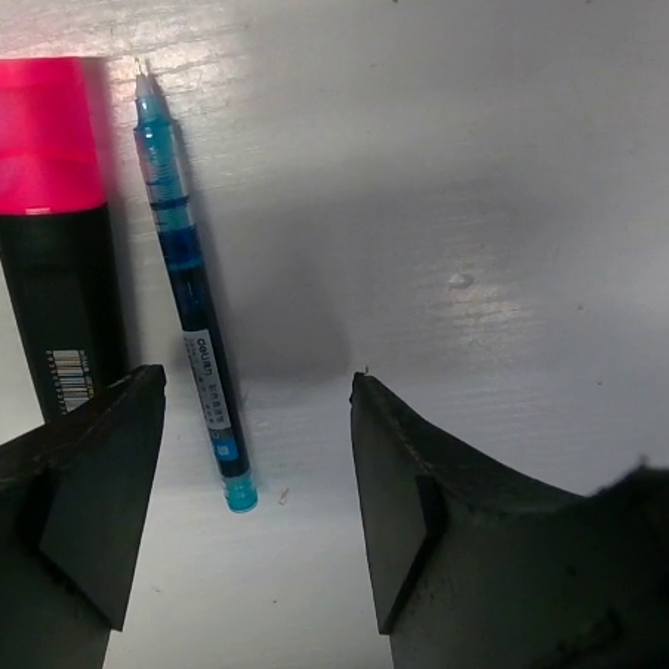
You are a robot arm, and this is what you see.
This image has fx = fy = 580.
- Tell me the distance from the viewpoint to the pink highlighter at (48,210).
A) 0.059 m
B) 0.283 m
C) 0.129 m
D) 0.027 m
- C
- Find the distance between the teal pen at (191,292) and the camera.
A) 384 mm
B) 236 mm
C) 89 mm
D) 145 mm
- D
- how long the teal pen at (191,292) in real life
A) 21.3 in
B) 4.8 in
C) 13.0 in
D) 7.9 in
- B
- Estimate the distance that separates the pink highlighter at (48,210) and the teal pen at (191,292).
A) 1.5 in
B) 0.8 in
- A
